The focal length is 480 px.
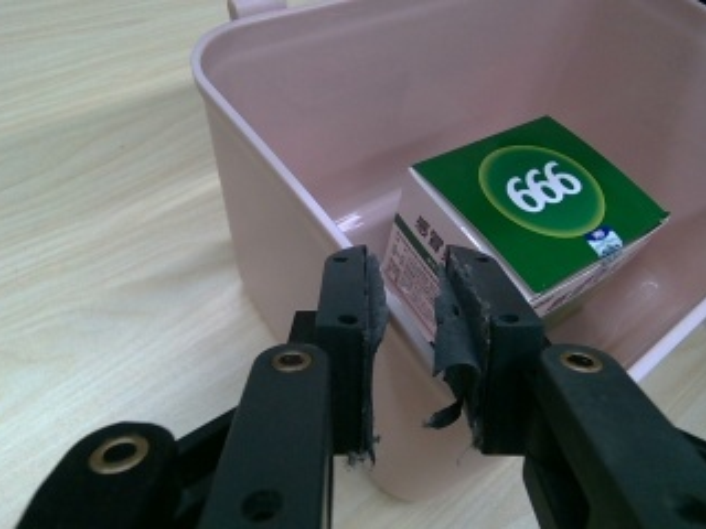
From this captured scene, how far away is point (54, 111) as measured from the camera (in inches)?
12.21

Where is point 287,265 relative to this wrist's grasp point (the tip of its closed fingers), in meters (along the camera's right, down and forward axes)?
(-0.035, -0.007, 0.053)

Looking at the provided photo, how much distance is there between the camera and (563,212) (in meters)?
0.191

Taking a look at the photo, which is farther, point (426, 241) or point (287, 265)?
point (426, 241)

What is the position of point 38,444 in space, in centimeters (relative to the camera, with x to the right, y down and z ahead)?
(-12.8, 7.3, 19.8)

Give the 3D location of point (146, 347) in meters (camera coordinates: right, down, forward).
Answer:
(-0.096, 0.039, 0.225)

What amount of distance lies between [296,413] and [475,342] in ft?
0.121

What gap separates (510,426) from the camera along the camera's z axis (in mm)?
79

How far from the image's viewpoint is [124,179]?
0.283 meters

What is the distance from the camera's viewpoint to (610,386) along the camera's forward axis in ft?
0.207

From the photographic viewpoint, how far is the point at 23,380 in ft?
0.694

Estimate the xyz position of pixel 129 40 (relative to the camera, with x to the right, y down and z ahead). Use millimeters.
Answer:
(-168, -168, 362)

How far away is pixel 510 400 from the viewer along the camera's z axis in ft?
0.255

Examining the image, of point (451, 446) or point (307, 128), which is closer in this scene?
point (451, 446)

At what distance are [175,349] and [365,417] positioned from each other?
0.556 feet

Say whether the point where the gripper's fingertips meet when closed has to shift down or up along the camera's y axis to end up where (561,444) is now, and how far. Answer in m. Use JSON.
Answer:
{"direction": "down", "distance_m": 0.016}

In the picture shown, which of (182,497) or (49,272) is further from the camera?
(49,272)

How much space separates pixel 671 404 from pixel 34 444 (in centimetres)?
29.2

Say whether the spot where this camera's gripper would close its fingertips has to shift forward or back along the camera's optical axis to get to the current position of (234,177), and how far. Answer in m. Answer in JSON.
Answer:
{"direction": "forward", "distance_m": 0.054}

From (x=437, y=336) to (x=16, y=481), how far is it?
0.630 ft

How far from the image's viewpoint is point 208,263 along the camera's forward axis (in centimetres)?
25.5

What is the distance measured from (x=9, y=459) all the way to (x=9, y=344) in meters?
0.053

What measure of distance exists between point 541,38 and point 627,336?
0.550 ft

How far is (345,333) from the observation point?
0.076 meters

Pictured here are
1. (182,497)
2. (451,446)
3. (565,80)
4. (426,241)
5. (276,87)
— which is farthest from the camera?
(565,80)

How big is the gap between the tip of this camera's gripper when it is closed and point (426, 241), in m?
0.101

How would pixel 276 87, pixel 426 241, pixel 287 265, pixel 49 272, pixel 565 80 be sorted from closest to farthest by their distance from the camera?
pixel 287 265
pixel 276 87
pixel 426 241
pixel 49 272
pixel 565 80
